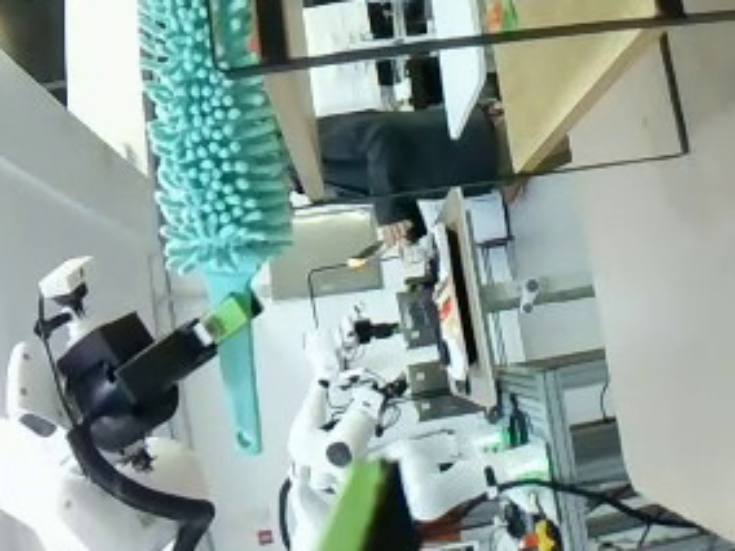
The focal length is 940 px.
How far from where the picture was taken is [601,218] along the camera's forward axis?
1141 millimetres

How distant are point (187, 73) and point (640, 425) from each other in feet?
2.422

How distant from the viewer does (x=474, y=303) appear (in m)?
2.632

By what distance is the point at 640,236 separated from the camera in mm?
978

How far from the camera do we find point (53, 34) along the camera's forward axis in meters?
5.036

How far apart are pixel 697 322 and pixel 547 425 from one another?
6.139 feet

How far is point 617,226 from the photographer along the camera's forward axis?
1071mm

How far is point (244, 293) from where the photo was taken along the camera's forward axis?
64.8cm

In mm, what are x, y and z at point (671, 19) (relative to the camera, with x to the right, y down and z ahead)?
(134, -114, 394)

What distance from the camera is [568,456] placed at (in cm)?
261.1

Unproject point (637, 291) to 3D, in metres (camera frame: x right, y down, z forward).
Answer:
(0.300, 0.019, 1.025)

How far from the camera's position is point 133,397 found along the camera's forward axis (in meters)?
0.675

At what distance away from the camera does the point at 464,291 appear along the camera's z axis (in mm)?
2625

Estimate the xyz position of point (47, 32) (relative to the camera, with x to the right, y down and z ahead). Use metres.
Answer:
(-1.841, -1.321, 5.027)

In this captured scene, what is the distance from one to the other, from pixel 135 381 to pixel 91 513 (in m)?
0.116

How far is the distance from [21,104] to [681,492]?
11.871 feet
